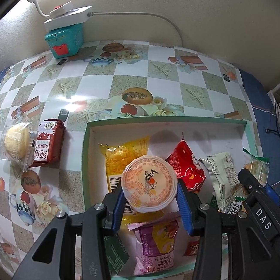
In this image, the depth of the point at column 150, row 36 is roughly 10.8 inches.
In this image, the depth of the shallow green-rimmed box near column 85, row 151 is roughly 6.3 inches.
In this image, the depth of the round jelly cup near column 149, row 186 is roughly 4.0 inches.
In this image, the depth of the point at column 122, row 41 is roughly 11.0 inches.
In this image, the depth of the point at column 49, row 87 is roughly 8.6 inches.
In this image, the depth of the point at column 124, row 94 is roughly 8.8 inches.
